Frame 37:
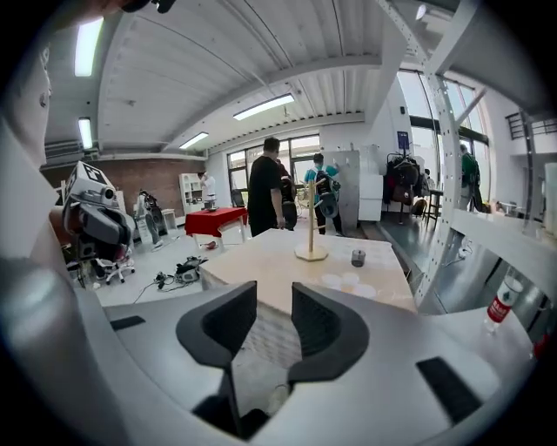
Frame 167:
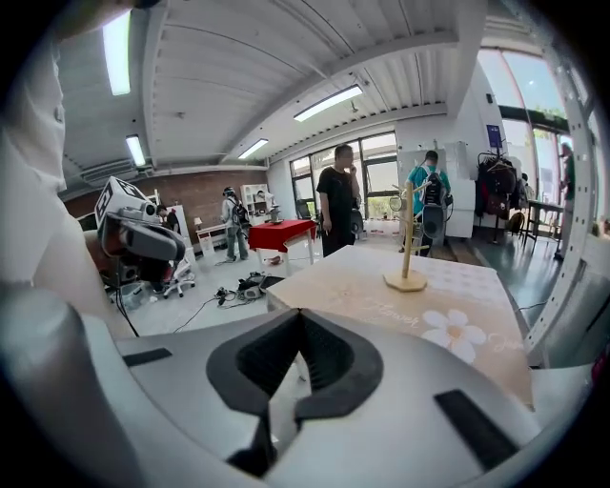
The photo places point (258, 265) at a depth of 266.5 centimeters.
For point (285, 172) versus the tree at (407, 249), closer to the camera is the tree at (407, 249).
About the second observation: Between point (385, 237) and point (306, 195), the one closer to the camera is point (385, 237).
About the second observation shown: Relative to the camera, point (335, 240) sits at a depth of 152.6 centimeters.
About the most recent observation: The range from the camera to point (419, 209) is 173.0 centimeters.
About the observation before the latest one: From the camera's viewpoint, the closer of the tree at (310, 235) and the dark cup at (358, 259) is the dark cup.
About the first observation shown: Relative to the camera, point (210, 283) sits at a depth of 52.2 centimeters.
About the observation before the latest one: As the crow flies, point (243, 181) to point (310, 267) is 463.9 centimeters.
